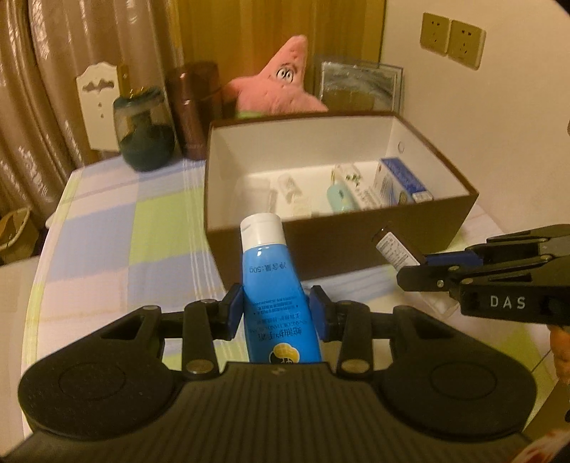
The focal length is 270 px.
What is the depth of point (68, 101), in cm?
96.6
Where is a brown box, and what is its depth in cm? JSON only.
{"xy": [325, 245], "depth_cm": 28.7}
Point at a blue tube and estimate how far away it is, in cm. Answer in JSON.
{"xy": [280, 328], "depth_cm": 13.5}
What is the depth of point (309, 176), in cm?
49.1
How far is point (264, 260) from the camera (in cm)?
15.2
